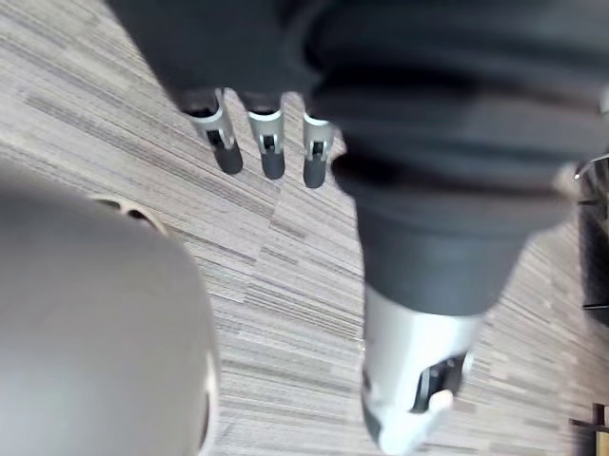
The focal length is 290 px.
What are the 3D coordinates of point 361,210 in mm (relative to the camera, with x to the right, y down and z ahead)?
(11, -6, 67)

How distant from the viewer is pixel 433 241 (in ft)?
0.191

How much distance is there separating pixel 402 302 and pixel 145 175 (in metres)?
0.534

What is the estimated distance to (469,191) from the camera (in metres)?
0.051

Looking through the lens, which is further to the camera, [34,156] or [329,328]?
[329,328]

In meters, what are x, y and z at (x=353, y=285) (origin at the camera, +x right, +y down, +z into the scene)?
(0.098, 0.117, 0.690)

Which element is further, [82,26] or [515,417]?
[515,417]

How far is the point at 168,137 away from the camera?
51.6 cm

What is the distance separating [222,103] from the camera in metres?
0.125

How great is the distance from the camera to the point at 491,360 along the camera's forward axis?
912mm

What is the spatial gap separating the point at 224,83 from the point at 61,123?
0.538 meters

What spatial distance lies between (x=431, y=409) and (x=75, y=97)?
0.618 meters

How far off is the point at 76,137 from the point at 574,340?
69.89 inches

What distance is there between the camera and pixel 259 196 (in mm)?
595

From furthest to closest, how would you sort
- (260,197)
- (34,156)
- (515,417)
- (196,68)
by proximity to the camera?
(515,417)
(260,197)
(34,156)
(196,68)

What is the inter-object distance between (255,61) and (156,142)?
529 mm

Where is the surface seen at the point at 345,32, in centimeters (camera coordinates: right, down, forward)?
(0.5, -3.3, 4.6)

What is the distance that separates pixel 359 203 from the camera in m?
0.064

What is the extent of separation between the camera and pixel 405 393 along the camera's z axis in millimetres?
81

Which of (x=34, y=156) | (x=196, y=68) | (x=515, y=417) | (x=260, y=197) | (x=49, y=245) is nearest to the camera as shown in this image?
(x=196, y=68)

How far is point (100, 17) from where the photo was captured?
488 millimetres

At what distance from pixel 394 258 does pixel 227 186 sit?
54.0cm

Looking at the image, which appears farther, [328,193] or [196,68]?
[328,193]
